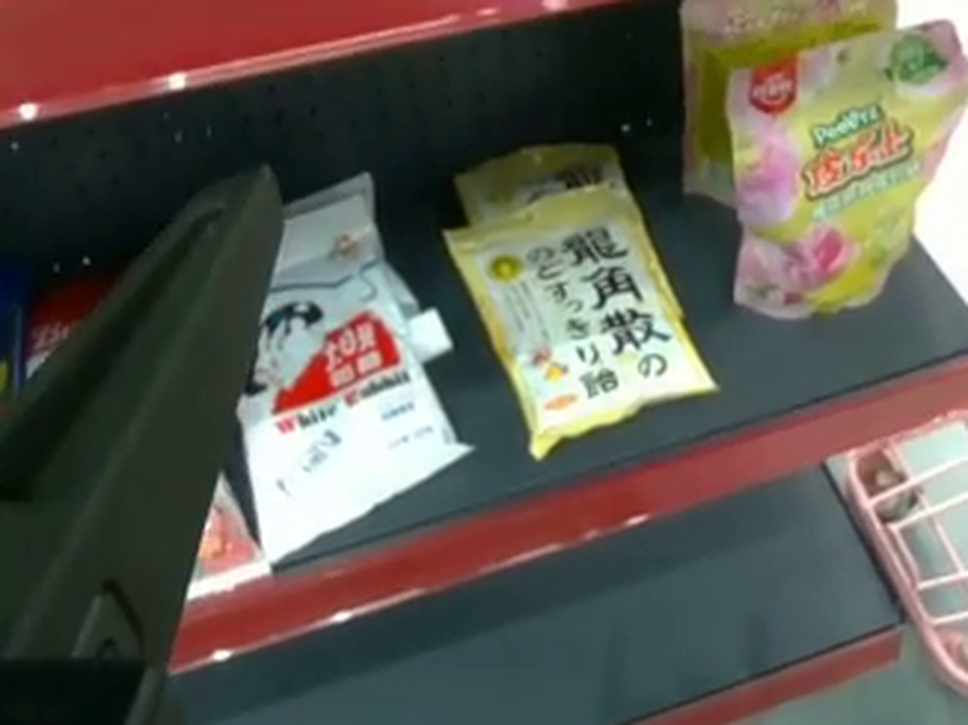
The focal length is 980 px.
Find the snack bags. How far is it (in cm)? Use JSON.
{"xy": [583, 307], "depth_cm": 67.6}
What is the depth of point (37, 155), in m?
0.650
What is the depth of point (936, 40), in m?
0.631
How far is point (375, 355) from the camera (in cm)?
63.4
